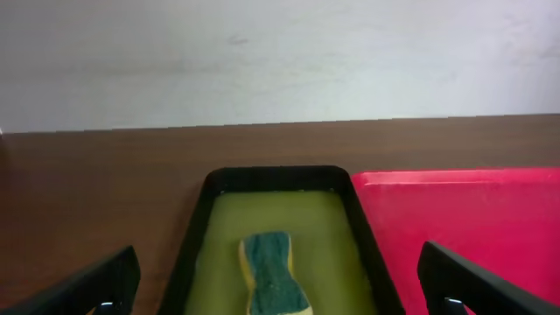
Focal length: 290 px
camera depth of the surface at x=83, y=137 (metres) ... 0.57
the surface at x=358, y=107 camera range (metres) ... 0.61
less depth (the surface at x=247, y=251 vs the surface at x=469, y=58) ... surface at x=247, y=251
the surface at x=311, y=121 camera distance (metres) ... 0.62
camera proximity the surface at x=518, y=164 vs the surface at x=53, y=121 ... surface at x=518, y=164
